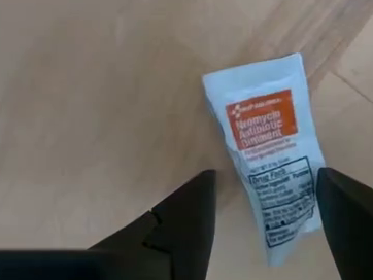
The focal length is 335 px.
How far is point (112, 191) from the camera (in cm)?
10.6
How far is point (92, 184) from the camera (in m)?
0.10
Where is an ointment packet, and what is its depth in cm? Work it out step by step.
Location: (268, 147)
Endpoints: (251, 64), (291, 249)
Apparent span = sqrt((291 - 251)^2 + (249 - 64)^2) = 189 px
Real span ≈ 6.5 cm
Distance = focal length * real span / apparent span = 335 * 6.5 / 189 = 11.5 cm
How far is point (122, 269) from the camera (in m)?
0.04
